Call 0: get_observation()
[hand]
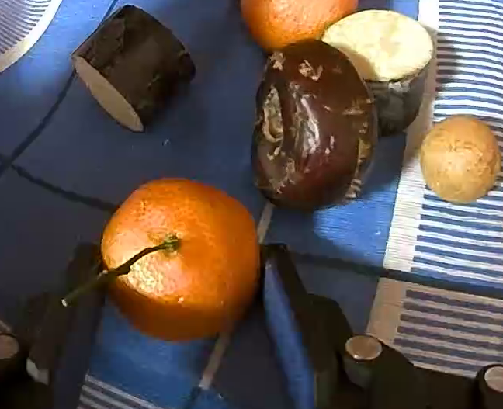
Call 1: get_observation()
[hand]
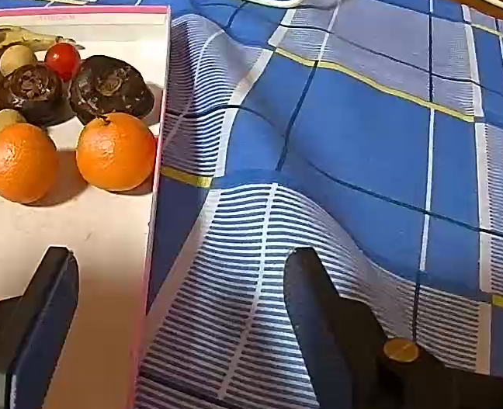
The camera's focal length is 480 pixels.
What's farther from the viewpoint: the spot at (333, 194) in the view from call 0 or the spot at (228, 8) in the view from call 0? the spot at (228, 8) in the view from call 0
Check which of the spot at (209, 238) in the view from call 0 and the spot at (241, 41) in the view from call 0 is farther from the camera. the spot at (241, 41) in the view from call 0
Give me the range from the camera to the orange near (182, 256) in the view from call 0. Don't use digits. ten centimetres
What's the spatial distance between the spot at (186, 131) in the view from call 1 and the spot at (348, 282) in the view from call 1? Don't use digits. thirteen centimetres
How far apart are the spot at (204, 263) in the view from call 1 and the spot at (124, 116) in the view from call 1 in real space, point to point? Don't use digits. eight centimetres
